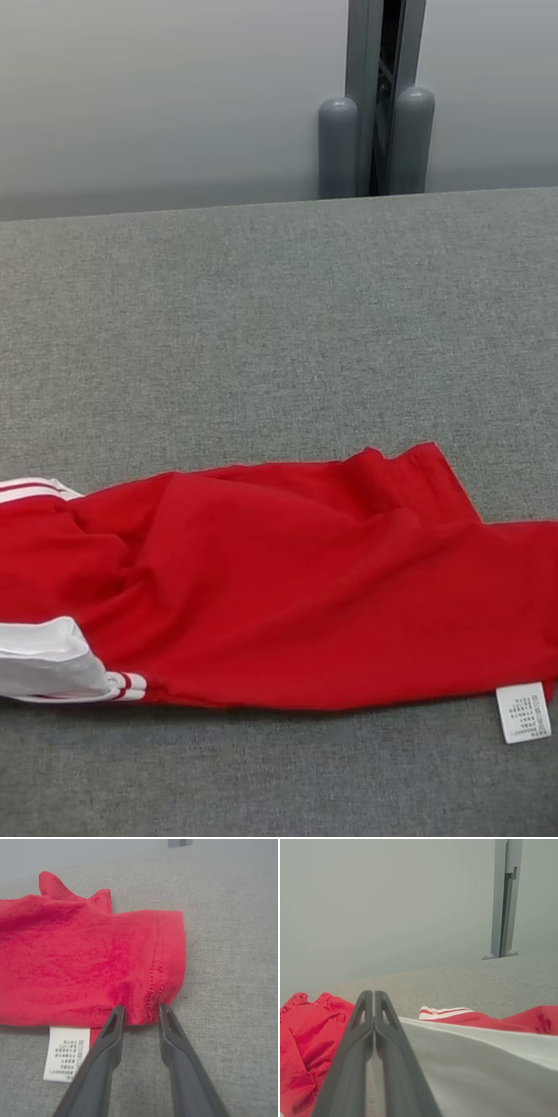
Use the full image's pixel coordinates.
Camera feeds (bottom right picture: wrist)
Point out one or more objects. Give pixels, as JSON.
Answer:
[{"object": "white cloth", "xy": [511, 1059]}]

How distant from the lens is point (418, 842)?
59.5cm

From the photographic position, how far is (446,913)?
27.34 inches

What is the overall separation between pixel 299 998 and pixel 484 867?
2.001 ft

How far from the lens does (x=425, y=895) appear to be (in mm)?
662

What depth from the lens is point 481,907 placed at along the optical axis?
0.698 meters

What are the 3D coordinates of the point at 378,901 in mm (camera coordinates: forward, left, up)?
(654, 126, 240)

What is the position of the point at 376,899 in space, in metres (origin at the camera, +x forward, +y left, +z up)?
(0.651, 0.132, 0.245)

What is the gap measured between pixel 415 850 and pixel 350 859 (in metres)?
0.187

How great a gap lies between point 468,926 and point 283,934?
0.627 metres

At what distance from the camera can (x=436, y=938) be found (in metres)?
0.729

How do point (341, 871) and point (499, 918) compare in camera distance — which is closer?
point (341, 871)

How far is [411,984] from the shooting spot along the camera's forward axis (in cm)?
38.9

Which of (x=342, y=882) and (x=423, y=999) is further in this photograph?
(x=342, y=882)

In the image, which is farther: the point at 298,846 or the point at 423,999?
the point at 298,846

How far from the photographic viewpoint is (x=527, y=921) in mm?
735

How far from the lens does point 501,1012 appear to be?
292 millimetres

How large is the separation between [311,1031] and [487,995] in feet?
0.816
